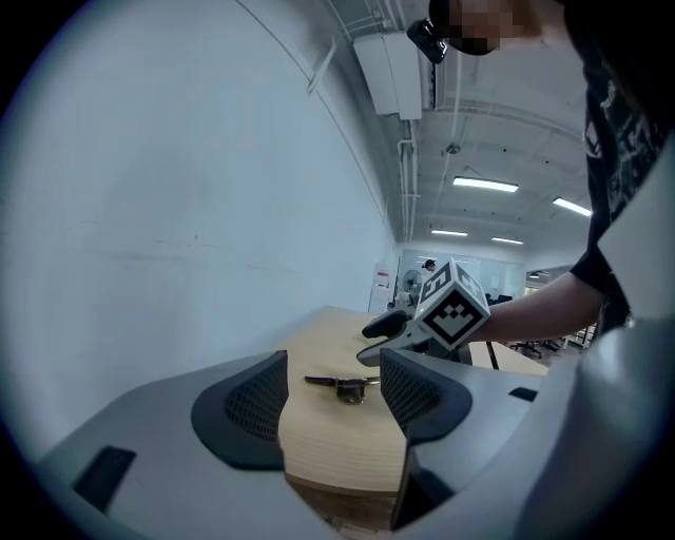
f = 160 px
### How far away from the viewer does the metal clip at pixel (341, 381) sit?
0.293 m

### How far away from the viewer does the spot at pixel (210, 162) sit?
0.365 m

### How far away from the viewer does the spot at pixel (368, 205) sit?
2.024 m

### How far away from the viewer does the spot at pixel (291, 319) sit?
0.832 m

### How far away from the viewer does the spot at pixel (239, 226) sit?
0.514 m

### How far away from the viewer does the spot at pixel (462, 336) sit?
0.145 m

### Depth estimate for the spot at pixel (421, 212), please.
5.016 m

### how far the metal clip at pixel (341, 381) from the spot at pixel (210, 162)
0.706 m

